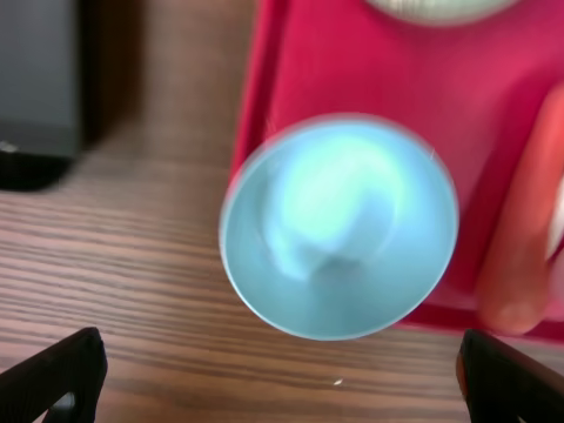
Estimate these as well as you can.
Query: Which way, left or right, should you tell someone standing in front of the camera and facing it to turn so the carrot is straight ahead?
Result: Left.
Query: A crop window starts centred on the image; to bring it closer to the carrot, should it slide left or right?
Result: Right.
